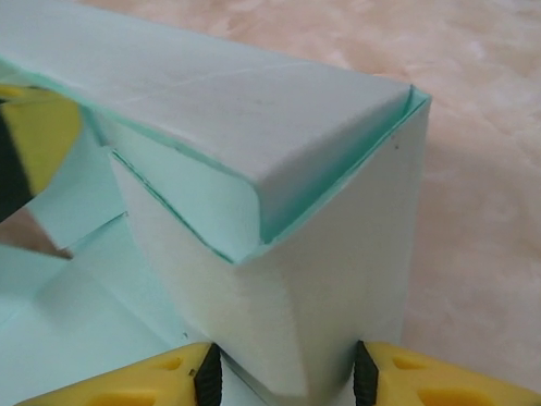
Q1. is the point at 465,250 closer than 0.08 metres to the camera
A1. No

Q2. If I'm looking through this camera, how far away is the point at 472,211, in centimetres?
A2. 20.1 centimetres

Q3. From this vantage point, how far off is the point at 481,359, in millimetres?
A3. 166 millimetres

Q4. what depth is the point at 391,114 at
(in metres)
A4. 0.080 metres

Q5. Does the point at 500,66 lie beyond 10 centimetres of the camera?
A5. Yes

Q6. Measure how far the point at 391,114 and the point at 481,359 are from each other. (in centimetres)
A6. 13.1 centimetres

